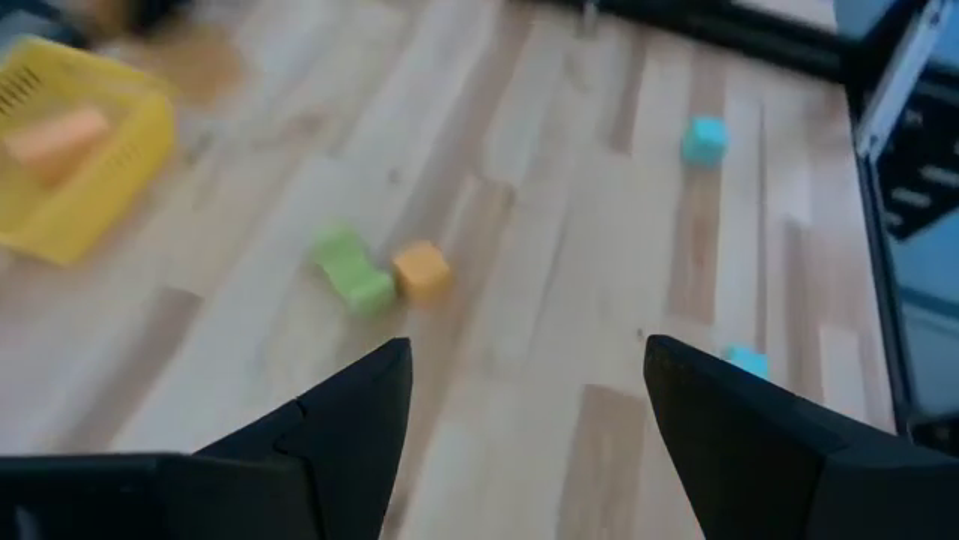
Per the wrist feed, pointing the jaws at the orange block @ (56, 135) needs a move up.
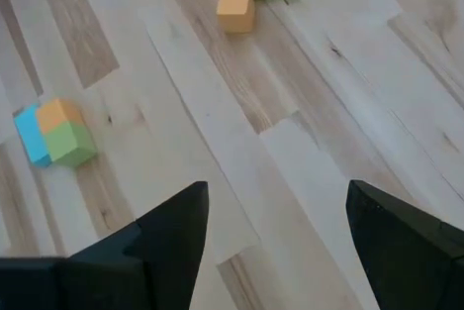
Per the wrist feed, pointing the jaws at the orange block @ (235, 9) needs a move up.
